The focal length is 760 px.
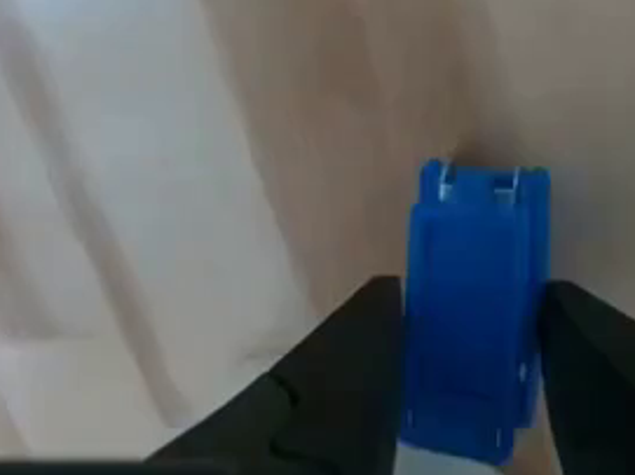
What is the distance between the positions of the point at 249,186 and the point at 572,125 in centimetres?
5.5

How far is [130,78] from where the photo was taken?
129 millimetres

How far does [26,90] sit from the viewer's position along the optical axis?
0.140m

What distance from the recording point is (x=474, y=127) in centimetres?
10.7

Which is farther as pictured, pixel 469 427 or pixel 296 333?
pixel 296 333

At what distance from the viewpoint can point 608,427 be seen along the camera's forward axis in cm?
7.9

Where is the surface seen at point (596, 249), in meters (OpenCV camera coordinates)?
(0.041, 0.002, 0.108)

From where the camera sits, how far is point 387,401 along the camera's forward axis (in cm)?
8.6

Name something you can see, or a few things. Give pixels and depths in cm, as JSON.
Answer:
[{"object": "blue tape roll", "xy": [472, 312], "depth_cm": 9.6}]

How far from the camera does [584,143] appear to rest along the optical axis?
10.2cm

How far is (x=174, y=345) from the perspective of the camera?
0.155 metres

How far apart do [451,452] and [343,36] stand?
0.197ft

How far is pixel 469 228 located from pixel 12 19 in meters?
0.089

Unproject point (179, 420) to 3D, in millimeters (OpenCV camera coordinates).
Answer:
(-28, 37, 164)

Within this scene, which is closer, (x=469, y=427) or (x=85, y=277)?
(x=469, y=427)

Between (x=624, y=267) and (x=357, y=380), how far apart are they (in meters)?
0.053

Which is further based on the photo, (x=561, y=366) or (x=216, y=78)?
(x=216, y=78)

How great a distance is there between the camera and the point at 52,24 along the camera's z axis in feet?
0.430
